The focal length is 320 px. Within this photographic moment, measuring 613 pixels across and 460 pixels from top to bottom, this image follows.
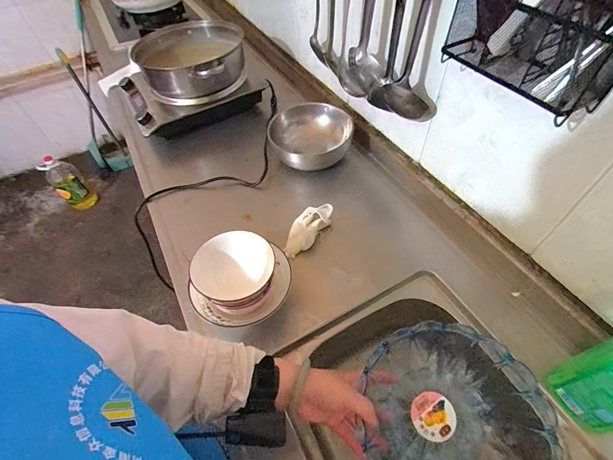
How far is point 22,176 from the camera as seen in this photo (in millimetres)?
1921

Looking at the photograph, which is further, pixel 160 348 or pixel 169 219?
pixel 169 219

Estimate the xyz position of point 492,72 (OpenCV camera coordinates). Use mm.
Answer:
(246, -208, 427)

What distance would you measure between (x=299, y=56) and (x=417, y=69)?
75.9cm

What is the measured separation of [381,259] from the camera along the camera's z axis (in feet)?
2.178

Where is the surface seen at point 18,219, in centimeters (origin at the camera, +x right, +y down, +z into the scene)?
(-158.5, -5.6, 177.7)

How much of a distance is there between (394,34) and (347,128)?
225 mm

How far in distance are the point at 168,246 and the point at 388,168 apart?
1.916ft

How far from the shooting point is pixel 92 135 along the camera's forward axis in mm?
1969

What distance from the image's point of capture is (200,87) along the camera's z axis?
873 millimetres

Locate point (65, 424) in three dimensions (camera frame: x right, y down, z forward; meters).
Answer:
(-0.151, 0.121, 0.202)

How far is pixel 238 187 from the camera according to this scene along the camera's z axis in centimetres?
82.4

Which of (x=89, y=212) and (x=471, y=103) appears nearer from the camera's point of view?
(x=471, y=103)

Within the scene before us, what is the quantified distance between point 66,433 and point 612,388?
0.571m

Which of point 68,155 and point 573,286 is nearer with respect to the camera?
point 573,286

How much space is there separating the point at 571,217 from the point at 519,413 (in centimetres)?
29.5

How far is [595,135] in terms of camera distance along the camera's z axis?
1.374ft

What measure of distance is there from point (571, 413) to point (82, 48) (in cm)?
242.4

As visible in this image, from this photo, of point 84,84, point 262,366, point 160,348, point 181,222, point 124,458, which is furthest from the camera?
point 84,84

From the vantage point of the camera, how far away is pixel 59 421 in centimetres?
20.1

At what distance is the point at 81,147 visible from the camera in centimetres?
199.3

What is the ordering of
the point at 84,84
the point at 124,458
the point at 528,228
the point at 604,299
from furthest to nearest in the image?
the point at 84,84
the point at 528,228
the point at 604,299
the point at 124,458

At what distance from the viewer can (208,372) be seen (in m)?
0.376
